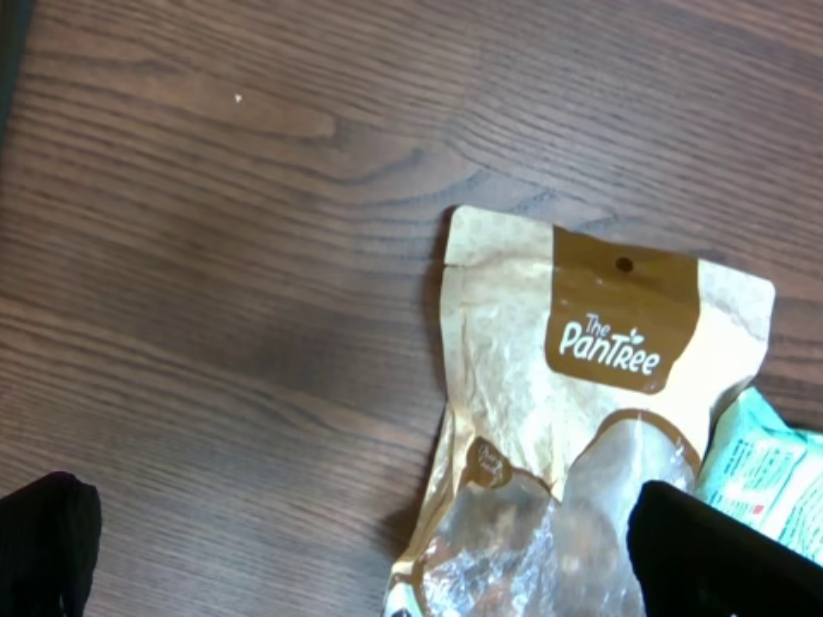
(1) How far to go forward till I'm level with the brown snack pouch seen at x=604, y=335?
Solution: The brown snack pouch seen at x=604, y=335: 13.0 centimeters.
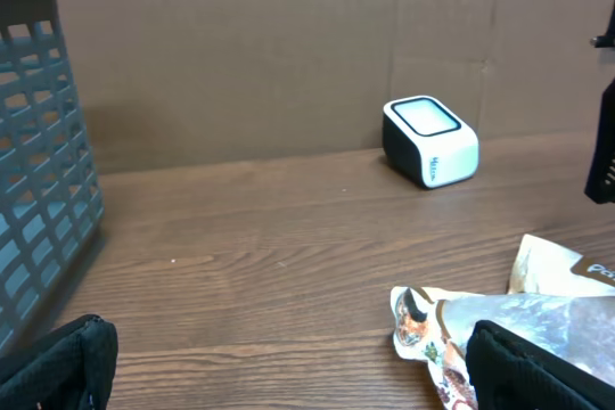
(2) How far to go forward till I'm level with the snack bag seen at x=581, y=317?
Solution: The snack bag seen at x=581, y=317: 11.7 centimeters.
